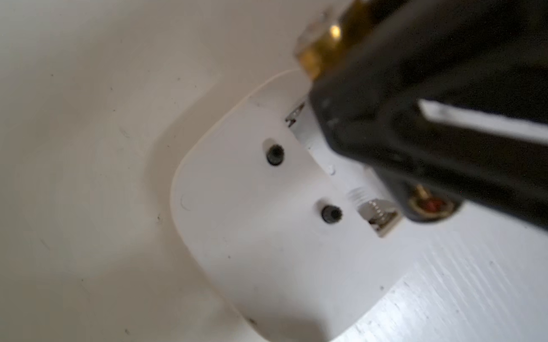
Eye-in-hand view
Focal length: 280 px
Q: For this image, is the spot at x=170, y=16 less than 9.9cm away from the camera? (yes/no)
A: No.
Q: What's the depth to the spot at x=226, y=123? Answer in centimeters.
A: Approx. 11cm.
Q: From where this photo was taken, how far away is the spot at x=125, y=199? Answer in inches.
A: Approx. 5in.
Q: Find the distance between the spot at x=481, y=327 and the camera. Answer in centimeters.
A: Approx. 15cm.
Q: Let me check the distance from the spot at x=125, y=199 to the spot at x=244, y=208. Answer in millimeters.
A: Approx. 68mm.
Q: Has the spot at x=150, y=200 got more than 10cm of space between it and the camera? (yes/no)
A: Yes.
